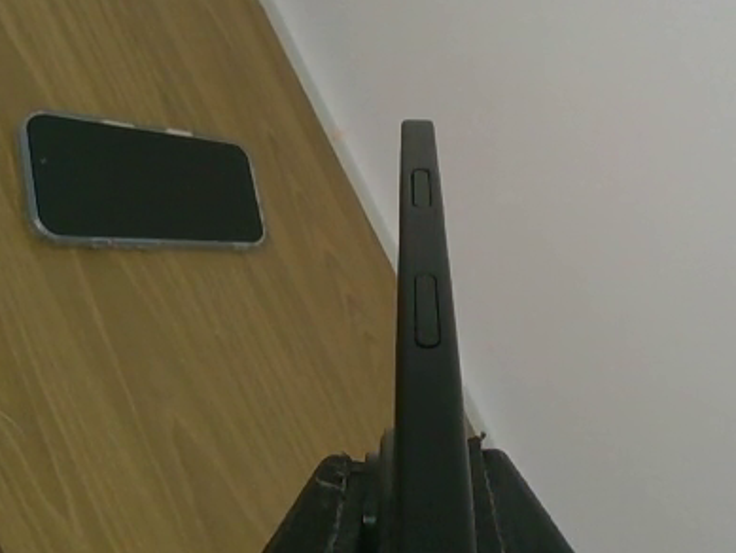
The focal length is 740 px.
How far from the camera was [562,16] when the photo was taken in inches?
18.54

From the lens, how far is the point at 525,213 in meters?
0.534

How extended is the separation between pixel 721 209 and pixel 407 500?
0.439 m

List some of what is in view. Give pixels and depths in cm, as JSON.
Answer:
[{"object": "held phone", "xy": [422, 294], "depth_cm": 10.9}]

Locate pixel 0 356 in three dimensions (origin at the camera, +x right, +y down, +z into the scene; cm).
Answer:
(-17.2, 3.7, 35.8)

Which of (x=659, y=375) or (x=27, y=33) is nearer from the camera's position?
(x=27, y=33)

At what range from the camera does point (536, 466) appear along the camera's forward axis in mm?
602

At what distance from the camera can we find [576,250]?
52.0cm

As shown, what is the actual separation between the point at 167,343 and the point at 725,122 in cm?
35.5

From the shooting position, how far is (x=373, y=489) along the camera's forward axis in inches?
3.37

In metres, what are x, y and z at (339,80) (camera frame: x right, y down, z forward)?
(-0.022, -0.158, 0.591)

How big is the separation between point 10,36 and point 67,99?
0.143 ft

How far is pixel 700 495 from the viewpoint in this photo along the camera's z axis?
52.5 centimetres

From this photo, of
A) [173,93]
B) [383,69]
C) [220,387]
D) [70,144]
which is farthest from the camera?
[383,69]

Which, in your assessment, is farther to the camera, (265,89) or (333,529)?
(265,89)

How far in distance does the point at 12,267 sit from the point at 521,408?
38.5 cm

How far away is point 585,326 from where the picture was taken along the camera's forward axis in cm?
53.5

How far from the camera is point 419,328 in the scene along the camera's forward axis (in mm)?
101
